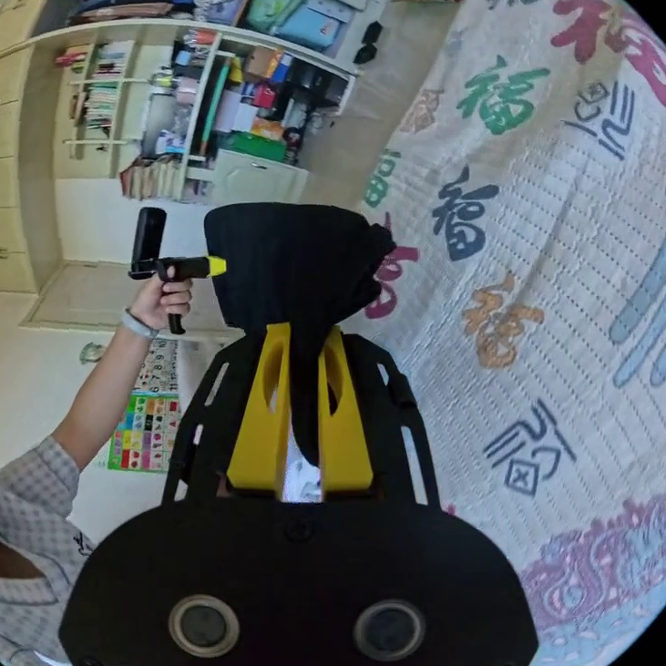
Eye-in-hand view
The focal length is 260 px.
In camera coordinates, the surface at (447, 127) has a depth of 163 millimetres.
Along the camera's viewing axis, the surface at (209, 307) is 2130 millimetres out.
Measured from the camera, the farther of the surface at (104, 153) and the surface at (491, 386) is the surface at (104, 153).
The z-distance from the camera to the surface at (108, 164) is 1255 millimetres.
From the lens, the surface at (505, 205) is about 132 millimetres away.
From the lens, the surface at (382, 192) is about 245 millimetres away.
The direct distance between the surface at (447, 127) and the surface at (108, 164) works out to 2454 millimetres.
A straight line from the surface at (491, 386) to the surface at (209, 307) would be 2344 millimetres long.
